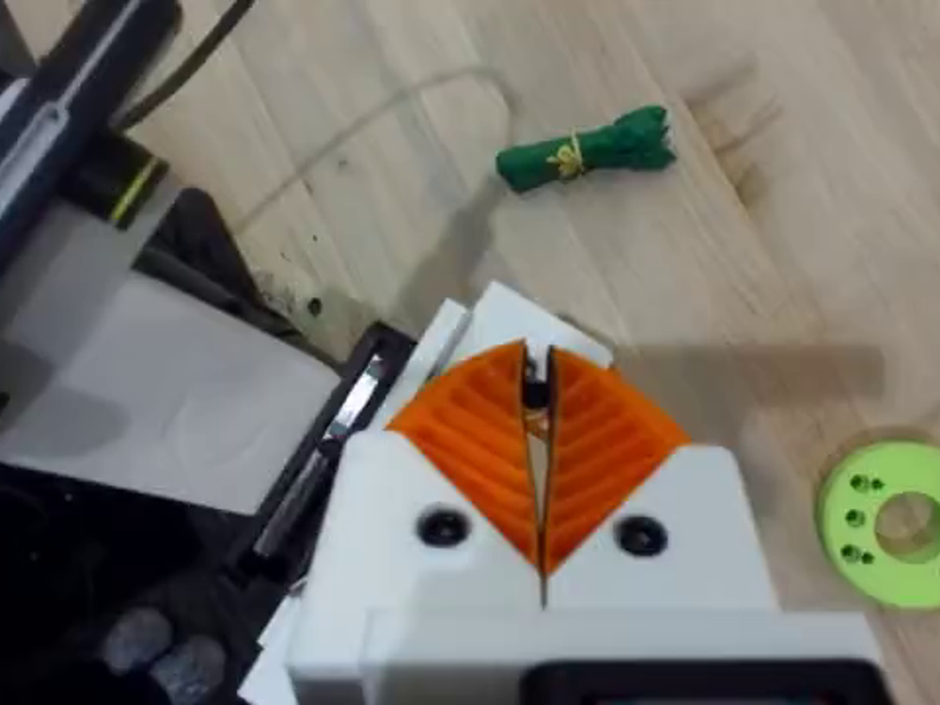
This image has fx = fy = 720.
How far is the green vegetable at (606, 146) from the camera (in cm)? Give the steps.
Actual size ≈ 10.1 cm
Endpoints: (496, 169), (669, 134)
Size in the image = √((669 - 496)² + (169 - 134)²) = 177 px
Depth = focal length · actual size / size in the image = 720 · 10.1 / 177 = 41.1 cm
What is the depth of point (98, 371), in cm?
18.6
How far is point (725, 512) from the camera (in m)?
0.12
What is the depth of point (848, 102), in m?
0.41
